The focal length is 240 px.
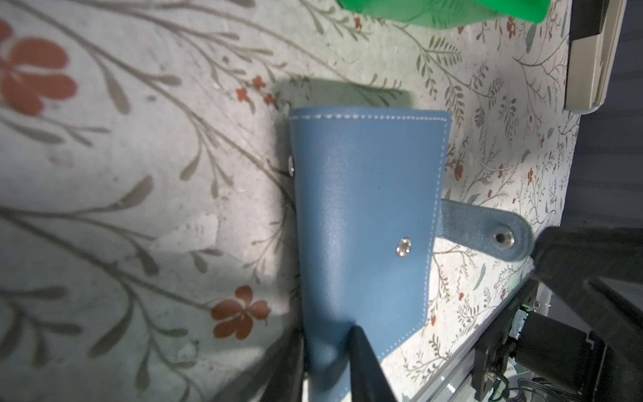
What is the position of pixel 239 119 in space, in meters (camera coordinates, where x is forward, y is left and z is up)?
(0.071, 0.024, 0.022)

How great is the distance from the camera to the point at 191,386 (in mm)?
74

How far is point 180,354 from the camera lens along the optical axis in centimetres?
7.1

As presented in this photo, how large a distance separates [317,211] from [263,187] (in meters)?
0.02

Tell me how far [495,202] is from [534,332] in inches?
6.91

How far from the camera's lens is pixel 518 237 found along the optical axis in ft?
0.32

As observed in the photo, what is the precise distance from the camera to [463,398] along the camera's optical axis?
0.23 meters

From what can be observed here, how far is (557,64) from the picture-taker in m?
0.27

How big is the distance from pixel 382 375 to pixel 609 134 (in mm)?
611

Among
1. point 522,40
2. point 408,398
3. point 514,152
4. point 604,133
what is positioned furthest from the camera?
point 604,133

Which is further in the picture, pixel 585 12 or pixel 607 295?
pixel 585 12

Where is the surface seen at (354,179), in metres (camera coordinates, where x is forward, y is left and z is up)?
(0.078, -0.011, 0.006)

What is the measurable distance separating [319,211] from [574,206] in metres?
0.62

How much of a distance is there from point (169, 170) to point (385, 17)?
0.10 meters

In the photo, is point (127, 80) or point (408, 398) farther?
point (408, 398)

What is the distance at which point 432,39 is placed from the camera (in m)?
0.12

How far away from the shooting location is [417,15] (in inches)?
3.72

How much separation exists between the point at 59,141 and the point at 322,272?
0.07m

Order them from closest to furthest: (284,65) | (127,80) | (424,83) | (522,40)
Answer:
(127,80), (284,65), (424,83), (522,40)

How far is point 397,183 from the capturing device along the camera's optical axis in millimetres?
91

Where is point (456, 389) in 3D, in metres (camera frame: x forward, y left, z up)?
(0.222, -0.128, -0.167)

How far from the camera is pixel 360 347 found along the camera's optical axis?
80 millimetres

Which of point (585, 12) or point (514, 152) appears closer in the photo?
point (514, 152)
